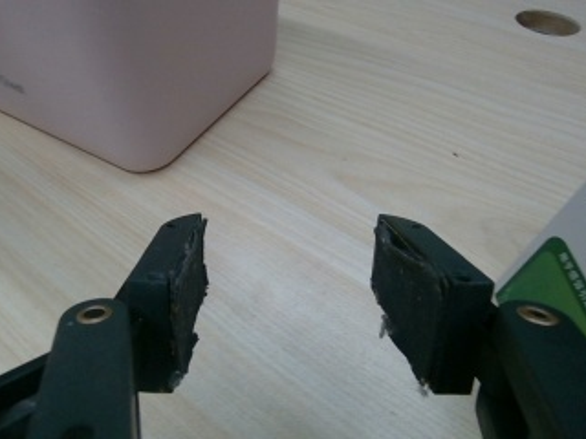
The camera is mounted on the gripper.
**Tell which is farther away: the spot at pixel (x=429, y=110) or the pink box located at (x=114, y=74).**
The spot at pixel (x=429, y=110) lies farther out.

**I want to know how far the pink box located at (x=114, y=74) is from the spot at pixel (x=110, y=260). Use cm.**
It's about 8.3 cm.

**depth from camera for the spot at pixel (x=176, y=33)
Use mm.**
Maybe 181 mm.

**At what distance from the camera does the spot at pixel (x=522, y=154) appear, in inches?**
It's about 9.6 in away.

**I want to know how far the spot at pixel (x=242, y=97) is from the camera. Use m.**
Approximately 0.263 m.

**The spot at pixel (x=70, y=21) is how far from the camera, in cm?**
About 14.8 cm.

